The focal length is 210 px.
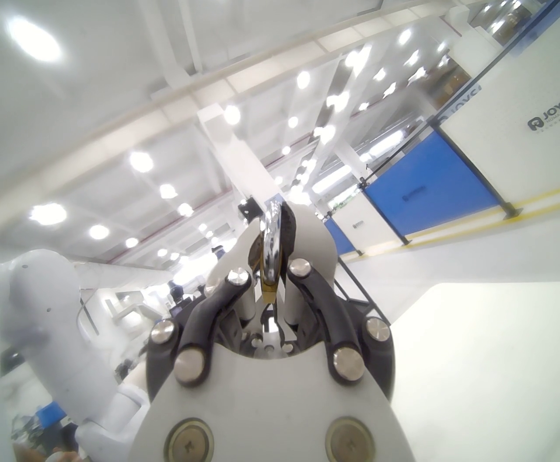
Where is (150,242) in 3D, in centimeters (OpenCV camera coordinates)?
(-335.2, 50.1, 559.7)

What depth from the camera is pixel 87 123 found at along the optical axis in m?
2.770

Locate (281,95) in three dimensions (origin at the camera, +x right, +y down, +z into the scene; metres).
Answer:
(0.128, -2.444, 3.946)

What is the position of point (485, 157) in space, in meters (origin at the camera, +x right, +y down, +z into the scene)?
(1.854, -0.584, 1.721)

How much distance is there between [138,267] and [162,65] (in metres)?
5.584

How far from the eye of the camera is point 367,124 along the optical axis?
6.198 m

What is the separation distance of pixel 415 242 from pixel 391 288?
98.0 centimetres

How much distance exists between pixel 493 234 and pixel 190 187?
5052 mm

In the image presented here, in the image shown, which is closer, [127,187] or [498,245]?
[498,245]

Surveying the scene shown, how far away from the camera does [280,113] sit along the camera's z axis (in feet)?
14.246

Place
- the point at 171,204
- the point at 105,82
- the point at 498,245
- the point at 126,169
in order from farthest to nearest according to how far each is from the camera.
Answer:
the point at 171,204
the point at 126,169
the point at 105,82
the point at 498,245

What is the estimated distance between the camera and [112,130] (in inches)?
106.42

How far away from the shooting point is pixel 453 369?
0.346m

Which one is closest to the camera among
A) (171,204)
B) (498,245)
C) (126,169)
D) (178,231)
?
(498,245)

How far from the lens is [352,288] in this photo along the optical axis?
120.82 inches

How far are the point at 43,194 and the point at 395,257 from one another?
4.798 metres

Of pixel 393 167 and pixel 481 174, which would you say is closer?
pixel 481 174

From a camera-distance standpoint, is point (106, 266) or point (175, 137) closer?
point (175, 137)

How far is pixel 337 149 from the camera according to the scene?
603.1cm

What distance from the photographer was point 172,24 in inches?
95.51

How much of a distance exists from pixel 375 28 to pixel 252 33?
2145mm

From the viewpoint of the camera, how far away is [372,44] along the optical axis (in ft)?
11.668

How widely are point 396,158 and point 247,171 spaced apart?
191.6 centimetres
